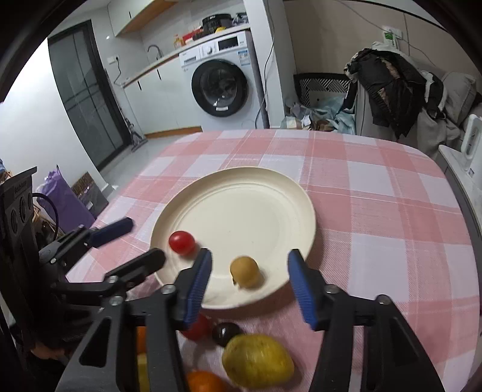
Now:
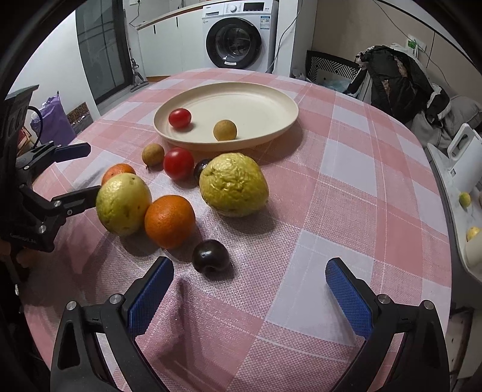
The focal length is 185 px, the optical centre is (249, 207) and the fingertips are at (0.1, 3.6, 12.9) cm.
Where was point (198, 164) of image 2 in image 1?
[216, 327]
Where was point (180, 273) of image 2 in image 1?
out of view
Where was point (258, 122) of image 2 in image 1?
[271, 231]
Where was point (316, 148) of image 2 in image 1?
[341, 258]
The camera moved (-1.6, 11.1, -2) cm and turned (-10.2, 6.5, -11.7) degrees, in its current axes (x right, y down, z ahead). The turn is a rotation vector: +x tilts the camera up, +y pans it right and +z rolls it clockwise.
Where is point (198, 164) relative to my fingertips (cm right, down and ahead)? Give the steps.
In image 1: (216, 327)
Lens distortion: too large to triangulate
Depth by eye ≈ 16.4 cm
Right of the camera ≈ -4.7 cm
Down from the camera ≈ -4.0 cm
Offset = (right, down, depth) - fingertips = (-4.7, -4.0, 16.4) - (0.1, 3.6, 12.9) = (-4.8, -7.6, 3.5) cm
Between the fingers? no
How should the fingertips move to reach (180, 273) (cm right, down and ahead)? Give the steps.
In image 1: out of view, so can't triangulate
Depth by eye ≈ 12.5 cm
Right of the camera ≈ -5.2 cm
Down from the camera ≈ 4.9 cm
Offset = (right, down, depth) - fingertips = (-5.2, 4.9, 12.5) - (0.1, 3.6, 12.9) = (-5.3, 1.3, -0.4) cm
Between the fingers? no
